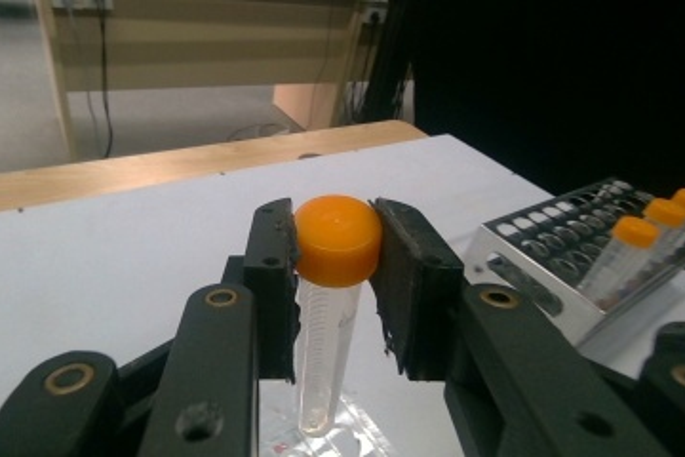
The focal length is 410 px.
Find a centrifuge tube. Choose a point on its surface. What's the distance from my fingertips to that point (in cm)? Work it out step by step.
Where the fingertips would meet: at (327, 235), depth ≈ 11.2 cm
Centrifuge tube: at (623, 259), depth ≈ 26.5 cm
Forward = object depth - fingertip depth = 26.5 - 11.2 = 15.3 cm
Right of the fingertips ≈ 20.5 cm
Down from the fingertips ≈ 1.8 cm
Total distance = √(forward² + right² + down²) = √(15.3² + 20.5² + 1.8²) = 25.6 cm
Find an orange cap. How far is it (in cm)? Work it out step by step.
Location: (337, 221)
Edges: (338, 197), (338, 286)
Size in the image = 286 - 197 = 89 px
Physical size ≈ 2.0 cm
Depth = focal length × physical size / size in the image = 410 × 2.0 / 89 = 9.2 cm
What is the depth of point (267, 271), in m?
0.073
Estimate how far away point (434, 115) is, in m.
1.486
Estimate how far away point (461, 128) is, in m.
1.378
